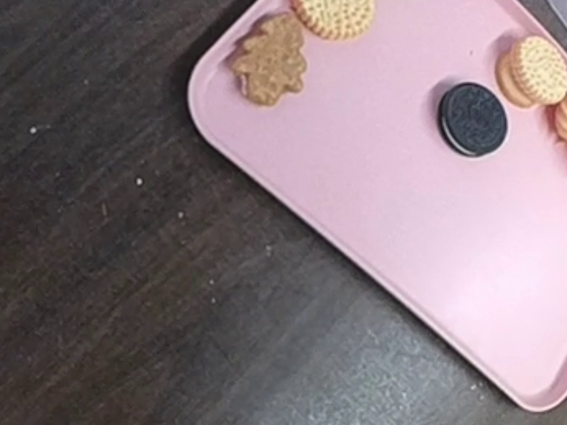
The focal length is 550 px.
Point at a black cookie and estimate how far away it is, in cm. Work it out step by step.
Location: (474, 122)
Opposite edges: (456, 86), (489, 153)
Apparent span = sqrt((489 - 456)^2 + (153 - 86)^2) = 75 px
Real span ≈ 4.5 cm
Depth = focal length * real span / apparent span = 550 * 4.5 / 75 = 33.0 cm
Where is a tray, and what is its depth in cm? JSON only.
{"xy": [484, 245], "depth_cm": 32.1}
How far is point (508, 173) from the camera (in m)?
0.328
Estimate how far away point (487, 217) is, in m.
0.322
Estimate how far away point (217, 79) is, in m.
0.283
